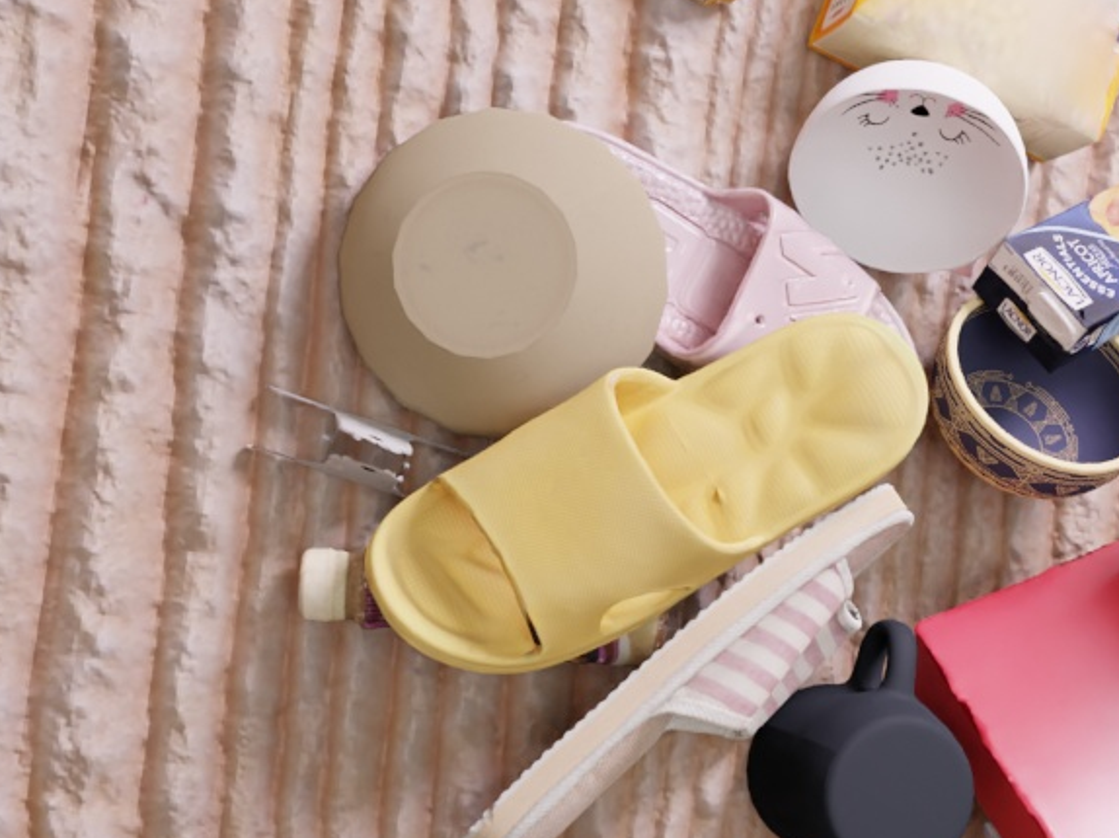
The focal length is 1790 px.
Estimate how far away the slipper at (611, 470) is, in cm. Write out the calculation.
Edges: (399, 636), (900, 333)
Real span across the view ≈ 25.4 cm
Span in pixels = √((900 - 399)² + (636 - 333)²) = 585 px
Distance = focal length × real span / span in pixels = 1790 × 25.4 / 585 = 77.7 cm
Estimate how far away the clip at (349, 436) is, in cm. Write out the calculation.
Edges: (269, 391), (469, 456)
Real span across the view ≈ 9.5 cm
Span in pixels = √((469 - 269)² + (456 - 391)²) = 210 px
Distance = focal length × real span / span in pixels = 1790 × 9.5 / 210 = 81.0 cm
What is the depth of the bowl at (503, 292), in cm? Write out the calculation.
Edges: (339, 271), (668, 271)
Real span across the view ≈ 14.7 cm
Span in pixels = 668 - 339 = 329 px
Distance = focal length × real span / span in pixels = 1790 × 14.7 / 329 = 80.0 cm
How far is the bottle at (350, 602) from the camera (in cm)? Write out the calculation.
Edges: (298, 581), (661, 634)
Real span across the view ≈ 16.8 cm
Span in pixels = √((661 - 298)² + (634 - 581)²) = 367 px
Distance = focal length × real span / span in pixels = 1790 × 16.8 / 367 = 81.9 cm
